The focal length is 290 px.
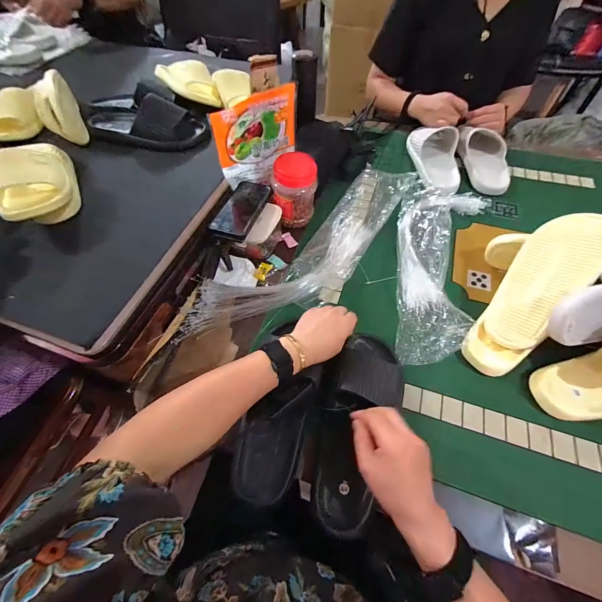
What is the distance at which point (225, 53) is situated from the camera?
1118mm

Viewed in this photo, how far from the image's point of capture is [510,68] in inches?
33.05

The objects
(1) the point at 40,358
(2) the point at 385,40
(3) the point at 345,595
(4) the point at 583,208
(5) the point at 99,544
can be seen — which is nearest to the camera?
(5) the point at 99,544

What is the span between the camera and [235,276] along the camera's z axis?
0.598 m

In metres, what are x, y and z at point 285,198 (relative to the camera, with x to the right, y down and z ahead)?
(-0.031, -0.211, 0.598)

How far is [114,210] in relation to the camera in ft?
1.859

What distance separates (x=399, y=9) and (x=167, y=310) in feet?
3.254

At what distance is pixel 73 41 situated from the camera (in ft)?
3.299

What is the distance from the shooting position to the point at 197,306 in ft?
1.822

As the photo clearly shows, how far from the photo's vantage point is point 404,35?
0.822 metres

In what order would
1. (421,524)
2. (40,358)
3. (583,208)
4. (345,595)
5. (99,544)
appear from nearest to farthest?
(99,544) → (421,524) → (345,595) → (40,358) → (583,208)

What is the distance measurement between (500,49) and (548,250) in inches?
27.62

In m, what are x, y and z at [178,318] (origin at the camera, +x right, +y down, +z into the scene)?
(-0.230, 0.034, 0.550)

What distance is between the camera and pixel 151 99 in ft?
2.072

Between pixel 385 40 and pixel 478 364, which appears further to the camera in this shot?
pixel 385 40

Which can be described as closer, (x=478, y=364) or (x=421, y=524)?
(x=421, y=524)

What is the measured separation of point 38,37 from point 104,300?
1062 millimetres

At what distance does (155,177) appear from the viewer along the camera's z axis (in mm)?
661

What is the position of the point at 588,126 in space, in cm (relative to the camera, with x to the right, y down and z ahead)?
(103.0, -62.5, 104.6)

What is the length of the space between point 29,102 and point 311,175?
721 mm

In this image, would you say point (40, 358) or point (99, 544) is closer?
point (99, 544)

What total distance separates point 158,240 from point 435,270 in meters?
0.622

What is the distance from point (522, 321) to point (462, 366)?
11.5 cm
